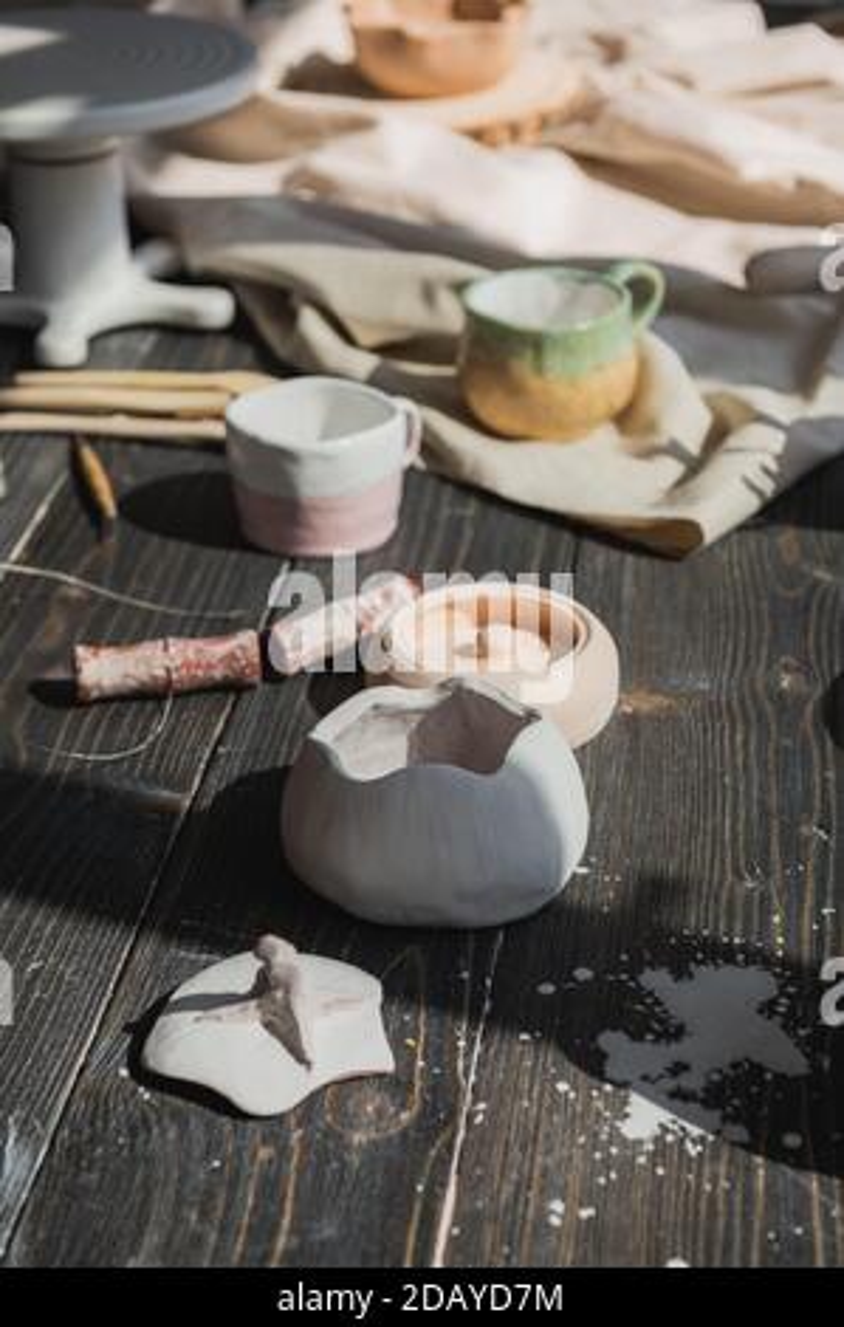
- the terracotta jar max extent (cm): 10
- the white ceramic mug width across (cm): 8
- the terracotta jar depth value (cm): 140
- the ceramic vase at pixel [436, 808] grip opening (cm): 12
